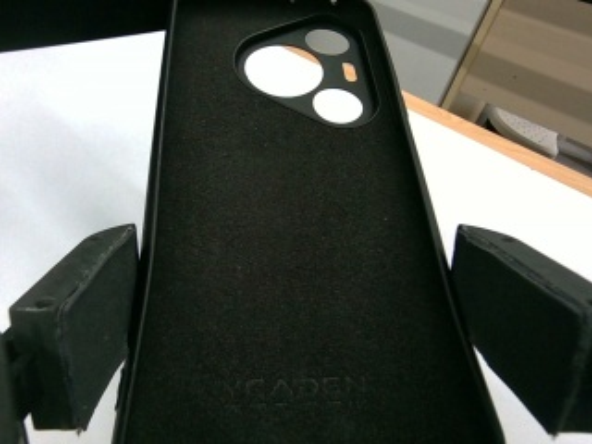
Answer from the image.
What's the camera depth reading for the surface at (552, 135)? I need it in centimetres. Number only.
180.2
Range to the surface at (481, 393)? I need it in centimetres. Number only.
8.4
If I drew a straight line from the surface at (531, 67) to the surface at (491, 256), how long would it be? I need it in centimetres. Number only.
142.6
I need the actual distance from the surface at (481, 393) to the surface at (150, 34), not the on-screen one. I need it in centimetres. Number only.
48.7
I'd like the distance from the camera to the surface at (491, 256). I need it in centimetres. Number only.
8.0
